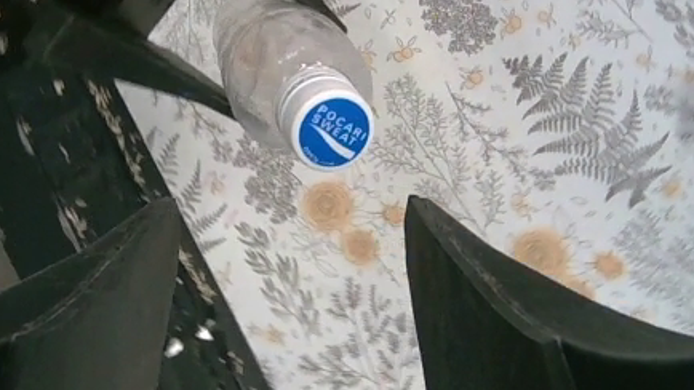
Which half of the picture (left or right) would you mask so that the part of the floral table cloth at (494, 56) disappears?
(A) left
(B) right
(B) right
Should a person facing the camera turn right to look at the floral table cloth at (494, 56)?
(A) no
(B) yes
(A) no
